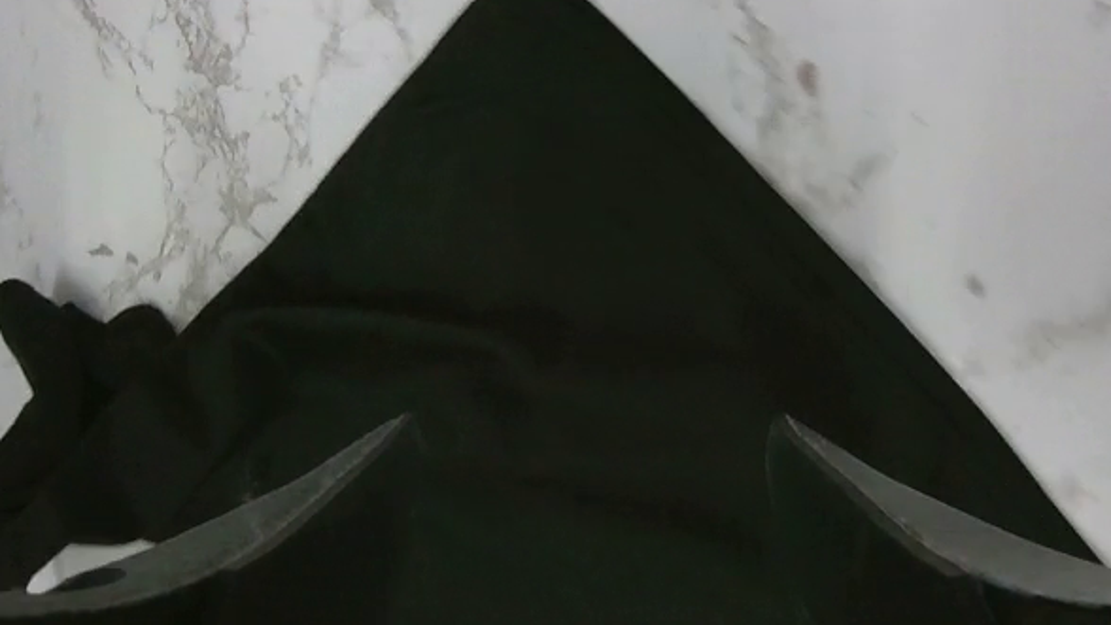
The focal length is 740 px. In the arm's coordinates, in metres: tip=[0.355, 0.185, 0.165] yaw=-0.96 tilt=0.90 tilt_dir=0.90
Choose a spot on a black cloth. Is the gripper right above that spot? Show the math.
Black cloth: pixel (539, 263)
Spot straight below the gripper: (718, 383)
Gap right in the image ~ -0.073 m
Gap up in the image ~ 0.047 m
Image right, in the arm's axes = (cos(yaw), sin(yaw)) = (cos(-0.96), sin(-0.96)) = (0.574, -0.819)
Image up, in the arm's axes = (-sin(yaw), cos(yaw)) = (0.819, 0.574)
Move = gap right * image right + gap up * image up = -0.073 * (0.574, -0.819) + 0.047 * (0.819, 0.574) = (-0.003, 0.087) m
Target = tip + move = (0.355, 0.185) + (-0.003, 0.087) = (0.352, 0.272) m
Distance to move = sqrt((-0.003)**2 + 0.087**2) = 0.087 m
Lined up (within 0.02 m)? 0.087 >= 0.02, so no
